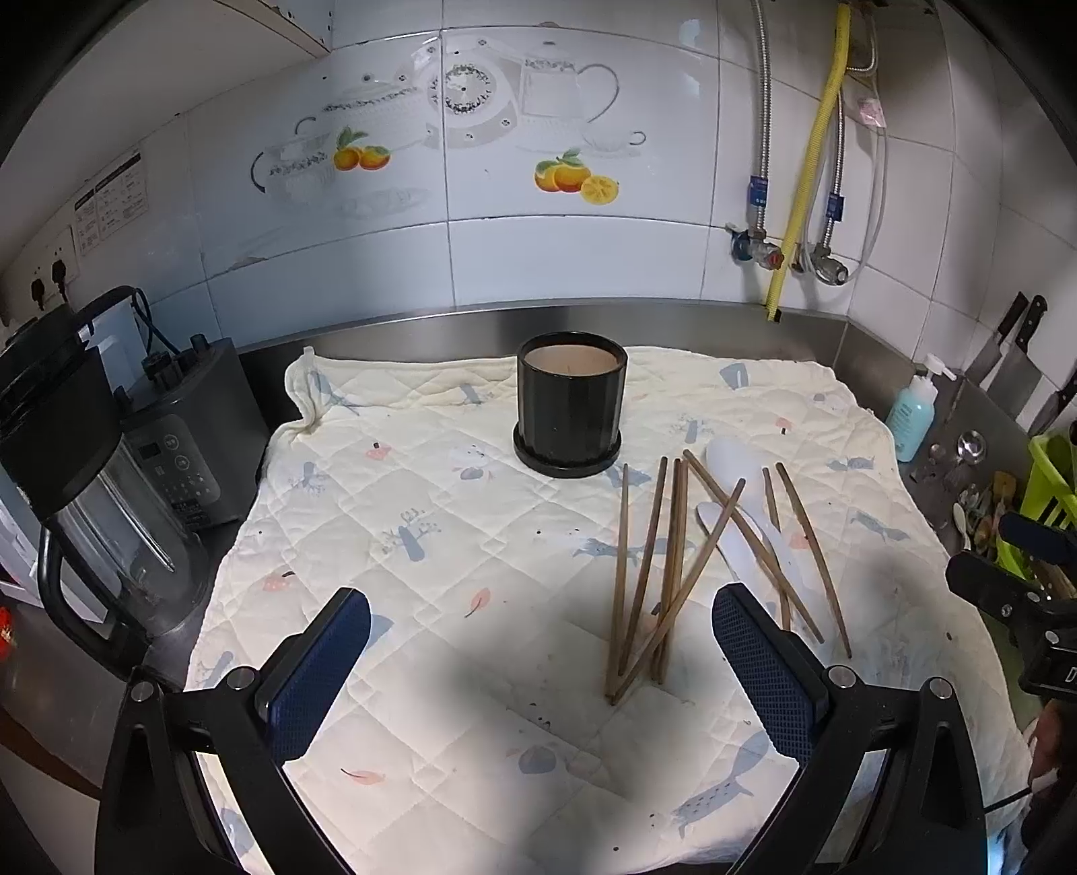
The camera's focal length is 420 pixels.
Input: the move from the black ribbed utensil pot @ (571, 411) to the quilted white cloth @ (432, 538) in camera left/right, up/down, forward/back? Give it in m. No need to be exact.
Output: 0.12 meters left; 0.11 meters down; 0.01 meters back
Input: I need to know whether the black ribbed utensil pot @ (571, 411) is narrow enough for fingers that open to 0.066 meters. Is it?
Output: no
